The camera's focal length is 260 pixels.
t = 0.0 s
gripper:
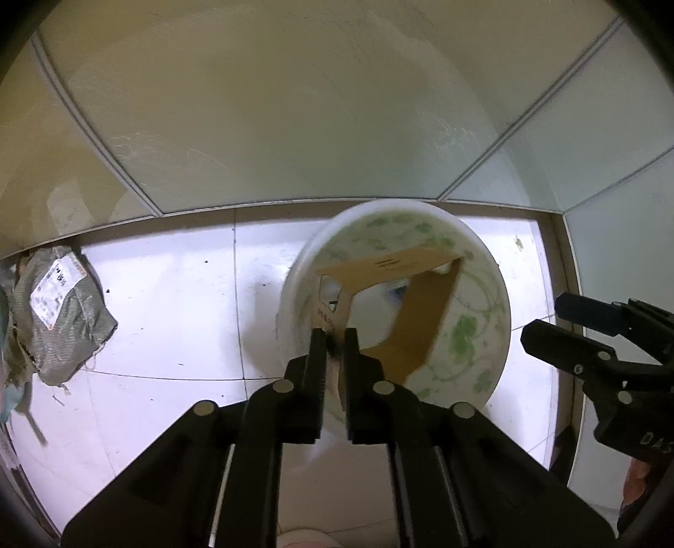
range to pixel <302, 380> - 3.4 inches.
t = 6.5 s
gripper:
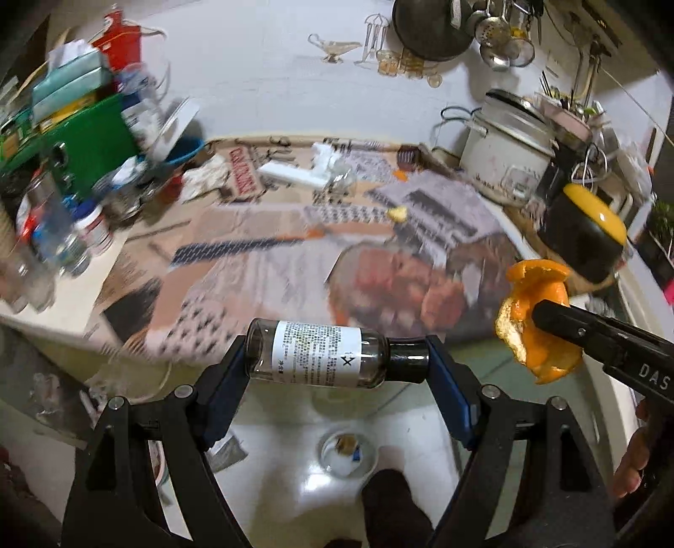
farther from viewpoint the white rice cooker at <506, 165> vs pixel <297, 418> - Pixel <297, 418>.
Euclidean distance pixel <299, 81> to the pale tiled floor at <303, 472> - 46.6 inches.
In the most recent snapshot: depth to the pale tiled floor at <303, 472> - 27.8 inches.
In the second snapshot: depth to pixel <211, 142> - 20.4 inches.
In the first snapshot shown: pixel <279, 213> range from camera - 12.6 inches.
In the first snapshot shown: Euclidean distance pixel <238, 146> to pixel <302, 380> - 6.7 inches.
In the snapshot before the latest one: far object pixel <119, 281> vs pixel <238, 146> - Pixel <119, 281>.
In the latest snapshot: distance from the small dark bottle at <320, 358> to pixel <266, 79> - 25.3 inches.
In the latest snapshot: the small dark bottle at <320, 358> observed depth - 3.6 inches.
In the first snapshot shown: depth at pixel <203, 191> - 8.6 inches.
